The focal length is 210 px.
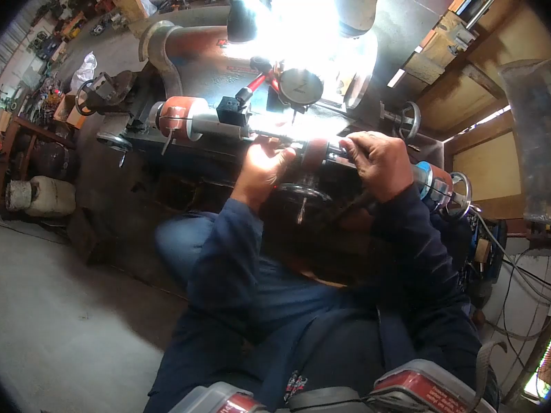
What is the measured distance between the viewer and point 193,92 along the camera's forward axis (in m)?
0.46

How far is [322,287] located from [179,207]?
26.72 inches

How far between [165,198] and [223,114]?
27.93 inches

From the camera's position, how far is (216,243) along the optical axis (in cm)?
33.3

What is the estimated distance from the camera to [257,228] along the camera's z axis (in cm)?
37.2

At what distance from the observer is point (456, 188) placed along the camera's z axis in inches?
12.58

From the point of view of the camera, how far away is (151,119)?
0.32 meters

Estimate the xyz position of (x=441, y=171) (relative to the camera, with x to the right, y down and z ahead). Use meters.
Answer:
(0.308, -0.068, 0.302)

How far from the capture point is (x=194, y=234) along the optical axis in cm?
37.5

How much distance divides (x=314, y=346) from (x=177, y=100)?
458 mm

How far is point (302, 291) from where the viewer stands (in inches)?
18.13

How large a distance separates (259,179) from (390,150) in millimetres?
201

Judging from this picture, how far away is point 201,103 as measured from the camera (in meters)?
0.33

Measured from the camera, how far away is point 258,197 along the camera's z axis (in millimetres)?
358

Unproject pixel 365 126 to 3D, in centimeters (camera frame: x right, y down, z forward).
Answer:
(22.1, -19.9, 46.2)

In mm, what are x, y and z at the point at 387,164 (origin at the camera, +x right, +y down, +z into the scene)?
(142, -54, 239)

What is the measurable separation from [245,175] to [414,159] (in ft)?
3.78
